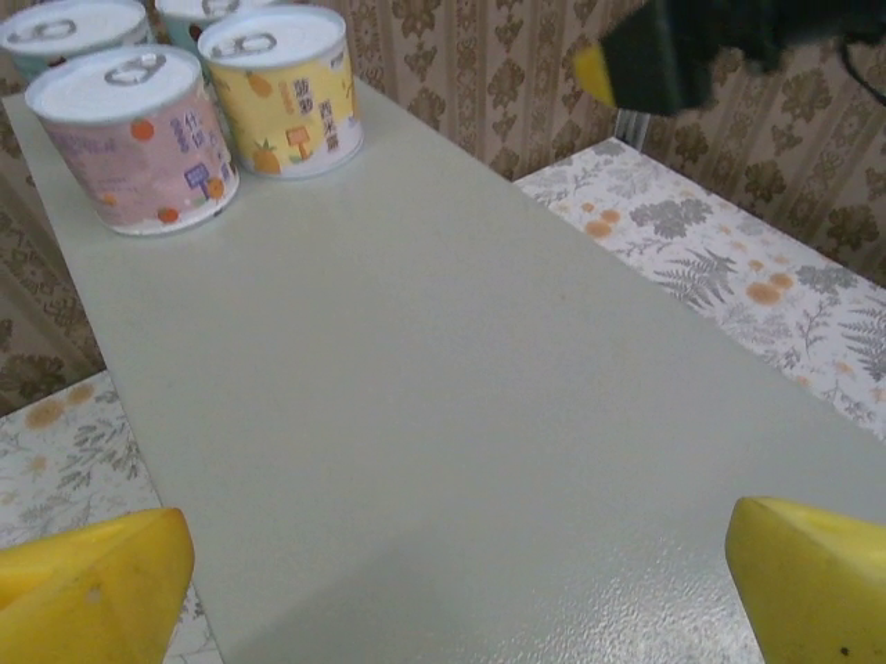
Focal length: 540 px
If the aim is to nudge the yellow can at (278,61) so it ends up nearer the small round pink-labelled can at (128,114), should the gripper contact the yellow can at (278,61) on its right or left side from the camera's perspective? Right.
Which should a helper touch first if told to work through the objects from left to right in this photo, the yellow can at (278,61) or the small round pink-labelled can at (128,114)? The small round pink-labelled can.
